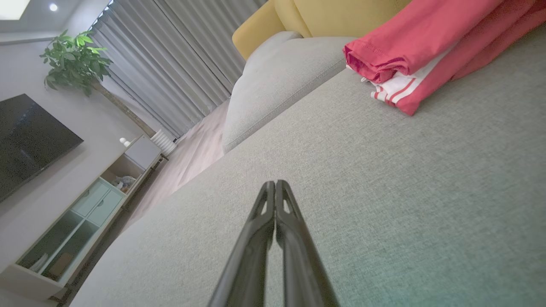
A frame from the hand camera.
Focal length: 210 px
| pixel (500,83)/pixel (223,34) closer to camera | pixel (500,83) |
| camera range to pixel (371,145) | 0.20 meters |
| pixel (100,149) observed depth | 2.58 meters |
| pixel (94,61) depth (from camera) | 2.62 meters |
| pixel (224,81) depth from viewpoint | 3.55 meters |
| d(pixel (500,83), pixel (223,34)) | 3.74 meters |
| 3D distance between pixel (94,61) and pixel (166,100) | 1.15 meters |
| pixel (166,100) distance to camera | 3.67 meters |
